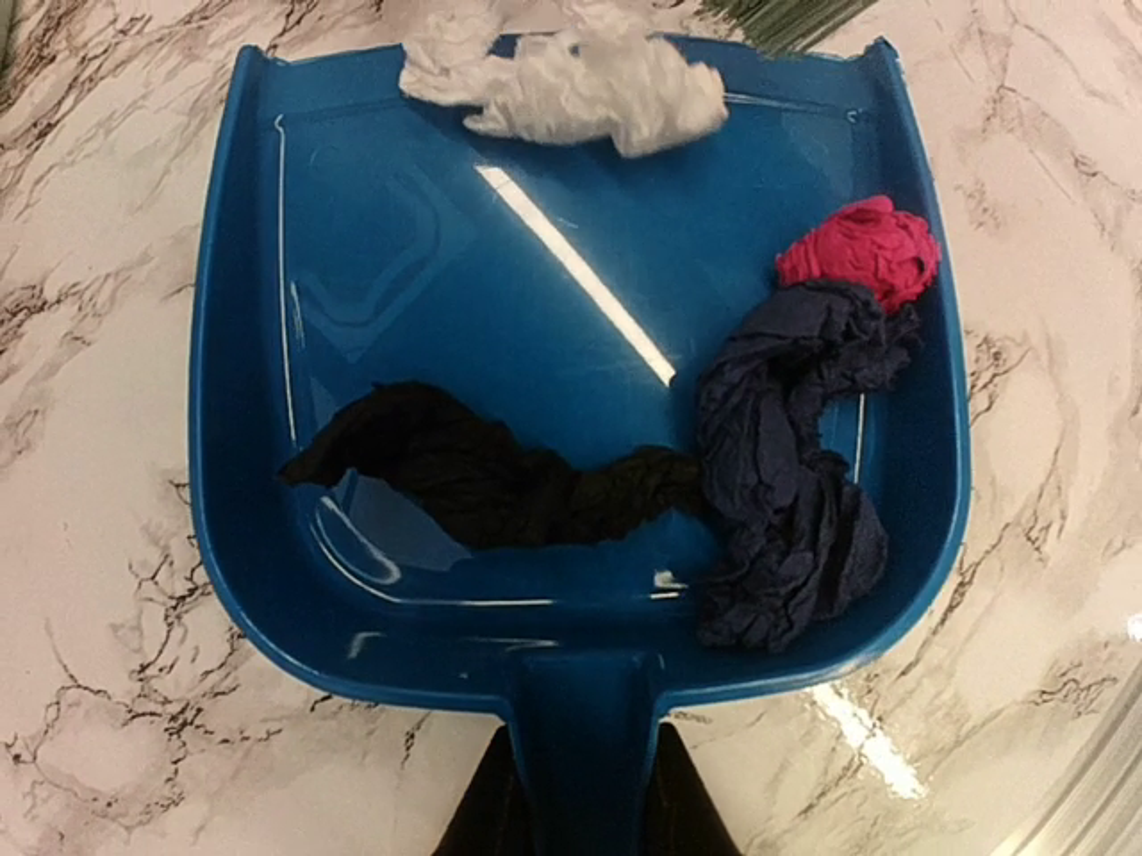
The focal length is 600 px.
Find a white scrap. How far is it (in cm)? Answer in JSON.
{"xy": [571, 81], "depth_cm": 8.2}
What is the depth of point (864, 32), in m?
0.13
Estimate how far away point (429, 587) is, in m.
0.10
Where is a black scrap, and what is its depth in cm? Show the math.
Position in the image: (482, 482)
Endpoints: (481, 550), (512, 434)
Size in pixels = √((512 − 481)² + (550 − 434)²) = 120 px
Real size ≈ 1.7 cm
Depth = focal length × real size / size in pixels = 600 × 1.7 / 120 = 8.5 cm
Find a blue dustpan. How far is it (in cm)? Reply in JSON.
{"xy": [429, 232], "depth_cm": 9.6}
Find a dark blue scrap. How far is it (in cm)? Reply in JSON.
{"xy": [786, 482], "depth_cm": 7.8}
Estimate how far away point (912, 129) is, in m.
0.09
